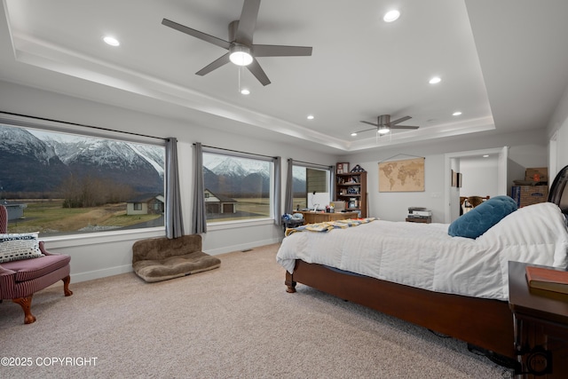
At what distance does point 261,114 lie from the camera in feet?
14.3

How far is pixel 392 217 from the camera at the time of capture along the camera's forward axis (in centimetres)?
623

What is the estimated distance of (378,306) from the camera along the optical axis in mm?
2107

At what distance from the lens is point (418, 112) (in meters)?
4.14

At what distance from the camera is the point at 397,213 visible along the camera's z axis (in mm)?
6156

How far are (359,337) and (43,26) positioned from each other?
3784mm

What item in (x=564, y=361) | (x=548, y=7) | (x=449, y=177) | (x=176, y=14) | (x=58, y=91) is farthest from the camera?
(x=449, y=177)

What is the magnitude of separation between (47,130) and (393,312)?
4371 millimetres

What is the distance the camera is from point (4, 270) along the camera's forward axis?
82.0 inches

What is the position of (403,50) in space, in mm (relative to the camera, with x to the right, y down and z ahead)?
(1191, -1390, 2389)

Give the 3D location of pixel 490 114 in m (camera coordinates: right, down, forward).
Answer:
(3.66, -1.32, 4.25)

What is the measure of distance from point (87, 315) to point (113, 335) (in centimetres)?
57

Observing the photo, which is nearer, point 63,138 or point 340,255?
point 340,255

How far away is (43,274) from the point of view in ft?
7.57

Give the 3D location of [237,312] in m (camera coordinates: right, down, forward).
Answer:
(-0.45, 1.18, 2.30)

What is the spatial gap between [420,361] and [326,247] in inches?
44.8

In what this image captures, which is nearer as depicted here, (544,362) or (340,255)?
(544,362)

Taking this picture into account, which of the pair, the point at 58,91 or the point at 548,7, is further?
the point at 58,91

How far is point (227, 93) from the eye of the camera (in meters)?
3.52

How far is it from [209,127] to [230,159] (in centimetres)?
83

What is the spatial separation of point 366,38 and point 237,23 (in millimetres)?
1170

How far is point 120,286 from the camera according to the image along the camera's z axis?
2.96 m

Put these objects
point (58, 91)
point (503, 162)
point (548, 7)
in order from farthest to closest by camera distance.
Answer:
1. point (503, 162)
2. point (58, 91)
3. point (548, 7)
